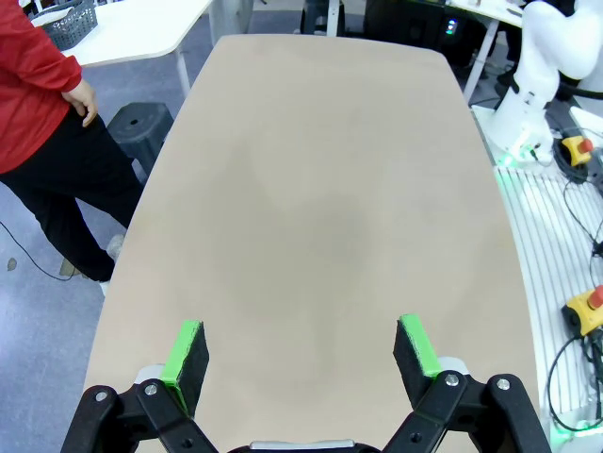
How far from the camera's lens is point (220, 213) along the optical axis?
1.606ft

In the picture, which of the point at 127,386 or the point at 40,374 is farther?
the point at 40,374

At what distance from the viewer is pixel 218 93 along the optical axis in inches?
25.54

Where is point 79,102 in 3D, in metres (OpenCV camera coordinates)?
(-0.526, -0.310, 0.653)

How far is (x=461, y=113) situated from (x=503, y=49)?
2.58 metres

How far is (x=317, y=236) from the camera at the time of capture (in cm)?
47.2

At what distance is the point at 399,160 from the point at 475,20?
72.66 inches

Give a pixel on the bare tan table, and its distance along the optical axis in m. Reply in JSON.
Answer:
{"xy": [320, 189], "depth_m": 0.518}

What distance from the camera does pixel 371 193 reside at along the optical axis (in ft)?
1.69

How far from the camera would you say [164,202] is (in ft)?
1.64

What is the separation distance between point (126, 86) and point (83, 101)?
1.86 m

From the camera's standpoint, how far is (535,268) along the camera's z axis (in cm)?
60.7

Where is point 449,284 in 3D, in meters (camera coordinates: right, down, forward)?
(0.205, 0.071, 0.435)

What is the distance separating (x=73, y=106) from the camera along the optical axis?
2.198 feet

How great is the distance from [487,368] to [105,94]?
8.886 feet

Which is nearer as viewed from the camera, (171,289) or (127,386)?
(127,386)

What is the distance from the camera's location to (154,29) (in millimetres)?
867

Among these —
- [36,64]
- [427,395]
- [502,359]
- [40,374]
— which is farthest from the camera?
[40,374]
